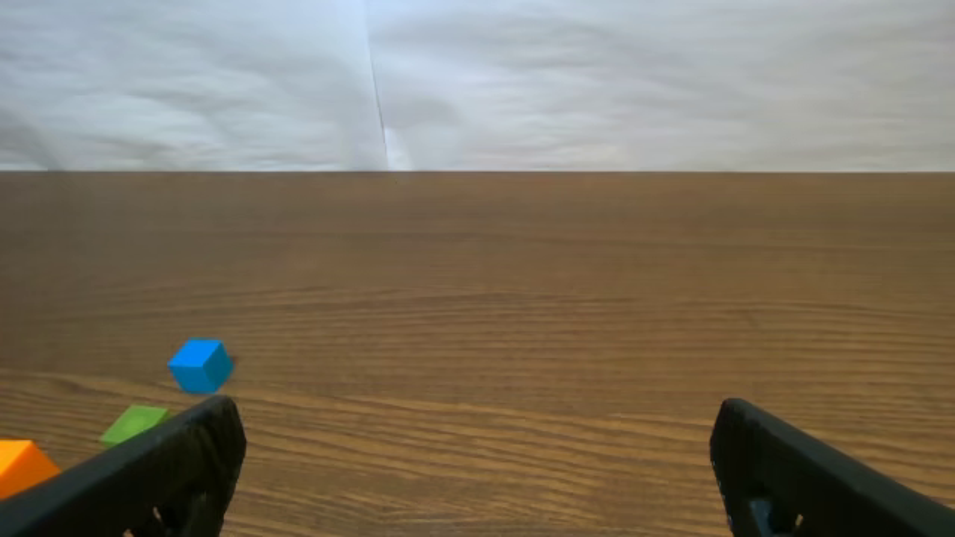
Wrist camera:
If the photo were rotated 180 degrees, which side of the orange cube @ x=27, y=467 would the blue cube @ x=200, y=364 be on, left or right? Left.
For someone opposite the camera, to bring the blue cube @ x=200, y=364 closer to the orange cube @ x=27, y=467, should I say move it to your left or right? Right.
